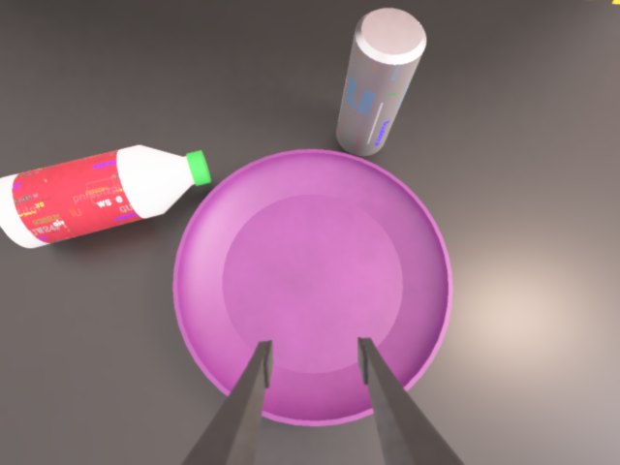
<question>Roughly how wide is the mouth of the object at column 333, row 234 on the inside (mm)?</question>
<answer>232 mm</answer>
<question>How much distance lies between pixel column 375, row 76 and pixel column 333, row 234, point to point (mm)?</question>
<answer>145 mm</answer>
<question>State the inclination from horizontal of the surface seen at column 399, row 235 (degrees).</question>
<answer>26°</answer>
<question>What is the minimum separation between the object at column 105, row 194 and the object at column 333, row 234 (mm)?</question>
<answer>8 mm</answer>
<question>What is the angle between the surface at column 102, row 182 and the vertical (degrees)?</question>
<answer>73°</answer>
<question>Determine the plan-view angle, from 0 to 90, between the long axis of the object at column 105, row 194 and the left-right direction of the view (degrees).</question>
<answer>18°</answer>
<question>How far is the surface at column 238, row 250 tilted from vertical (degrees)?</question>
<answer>90°</answer>
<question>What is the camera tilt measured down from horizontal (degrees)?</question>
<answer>71°</answer>
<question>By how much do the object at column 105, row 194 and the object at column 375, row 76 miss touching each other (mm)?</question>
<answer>136 mm</answer>
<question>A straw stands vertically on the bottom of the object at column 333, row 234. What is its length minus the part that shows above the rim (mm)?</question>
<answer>26 mm</answer>
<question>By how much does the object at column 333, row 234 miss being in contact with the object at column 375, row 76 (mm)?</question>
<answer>17 mm</answer>
